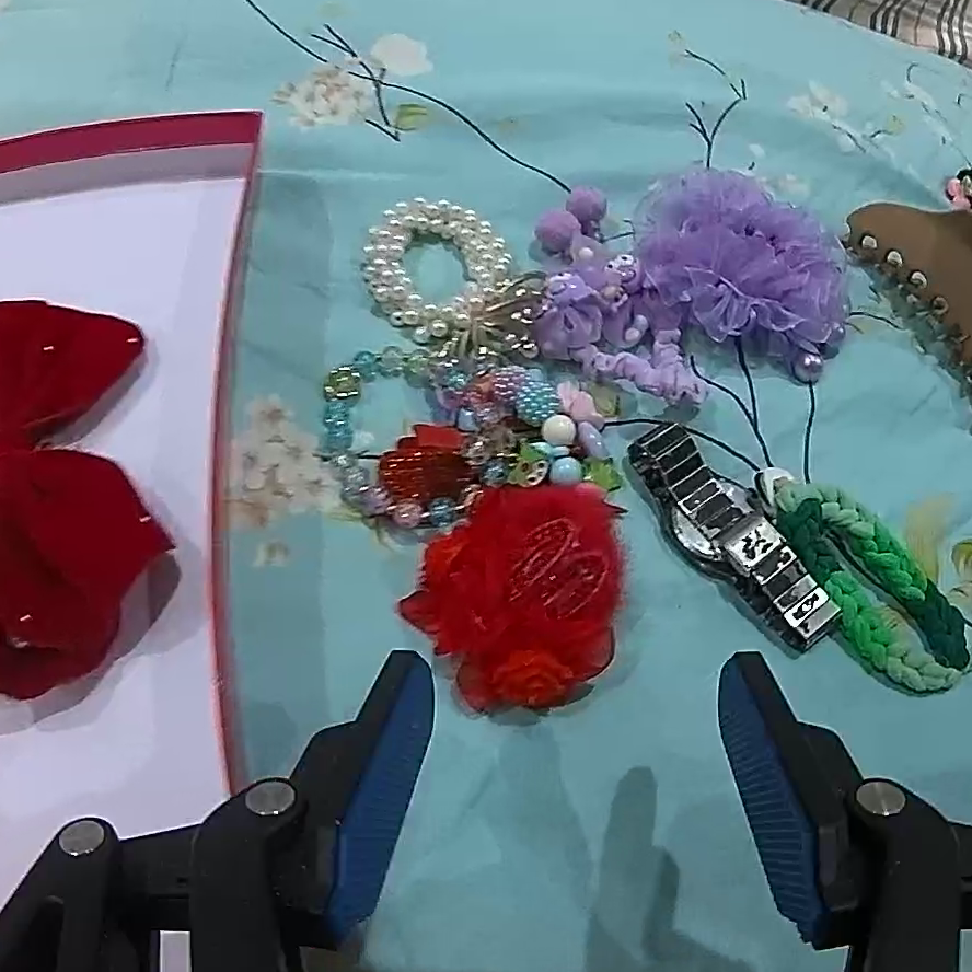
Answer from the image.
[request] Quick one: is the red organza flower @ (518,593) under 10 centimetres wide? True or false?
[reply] True
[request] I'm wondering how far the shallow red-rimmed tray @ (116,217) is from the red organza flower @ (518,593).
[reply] About 20.3 centimetres.
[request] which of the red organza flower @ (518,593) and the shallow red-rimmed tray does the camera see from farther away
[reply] The shallow red-rimmed tray is the more distant one.
